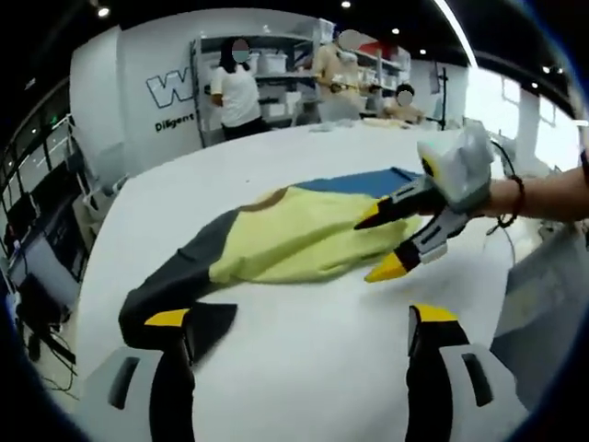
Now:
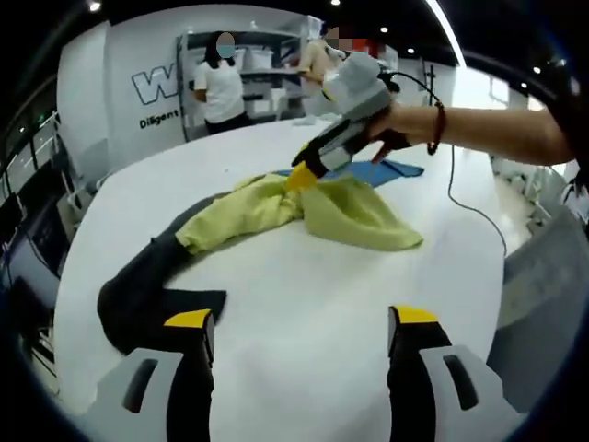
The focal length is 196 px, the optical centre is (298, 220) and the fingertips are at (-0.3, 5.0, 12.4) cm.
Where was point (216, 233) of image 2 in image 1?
[243, 248]
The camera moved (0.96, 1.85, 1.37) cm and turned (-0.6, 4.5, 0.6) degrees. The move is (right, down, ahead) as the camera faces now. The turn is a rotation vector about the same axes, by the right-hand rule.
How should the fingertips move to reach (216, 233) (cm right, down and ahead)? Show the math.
Same point in image 1: (243, 248)
Lens distortion: small
Corrected for the turn = (243, 248) rotated by (0.6, -4.5, -0.6) degrees = (226, 247)
Shift in y = 247 - 233 = 14 px
Pixels from centre = 247 - 220 = 27 px
Depth = (focal length × move down - pixels from centre × move ahead) / shift = (196 × 1.85 - 27 × 1.37) / 14 = (362.6 - 36.99) / 14 = 325.61 / 14 = 23.3 cm
Right of the camera ≈ -10.4 cm
Down from the camera ≈ 1.6 cm
Offset = (right, down, depth) - fingertips = (-10.4, 1.6, 23.3) - (-0.3, 5.0, 12.4) = (-10.1, -3.4, 10.9) cm
If I closed now, would that point be between the fingertips? no
